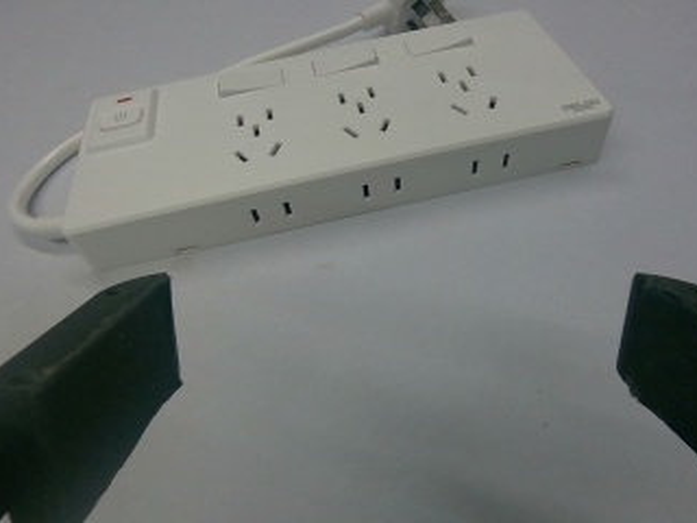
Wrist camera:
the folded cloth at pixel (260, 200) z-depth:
Folded cloth not visible.
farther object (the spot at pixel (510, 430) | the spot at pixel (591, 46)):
The spot at pixel (591, 46).
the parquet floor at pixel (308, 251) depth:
Not in view.
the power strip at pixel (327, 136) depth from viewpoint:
187 millimeters.
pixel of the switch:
(125, 114)
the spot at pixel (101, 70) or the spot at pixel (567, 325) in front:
The spot at pixel (567, 325).
